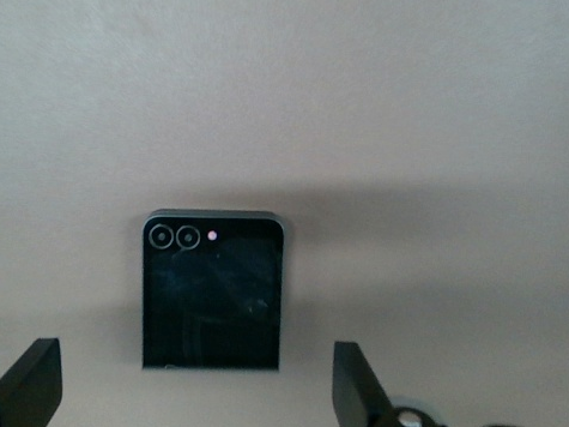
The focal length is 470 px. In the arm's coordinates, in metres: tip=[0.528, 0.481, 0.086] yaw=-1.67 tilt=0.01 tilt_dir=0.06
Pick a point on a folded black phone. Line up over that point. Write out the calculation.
Folded black phone: pixel (211, 290)
Spot straight below the gripper: (210, 283)
Gap right in the picture ≈ 0.000 m
Gap up in the picture ≈ -0.004 m
Picture right, in the arm's axes = (cos(yaw), sin(yaw)) = (cos(-1.67), sin(-1.67)) = (-0.099, -0.995)
Picture up, in the arm's axes = (-sin(yaw), cos(yaw)) = (0.995, -0.099)
Move = gap right × picture right + gap up × picture up = 0.000 × (-0.099, -0.995) + (-0.004) × (0.995, -0.099) = (-0.004, 0.000) m
New position = tip + move = (0.528, 0.481) + (-0.004, 0.000) = (0.524, 0.481) m
Distance to move = √((-0.004)² + 0.000²) = 0.004 m
Already lined up (within 0.02 m)? 0.004 < 0.02, so yes
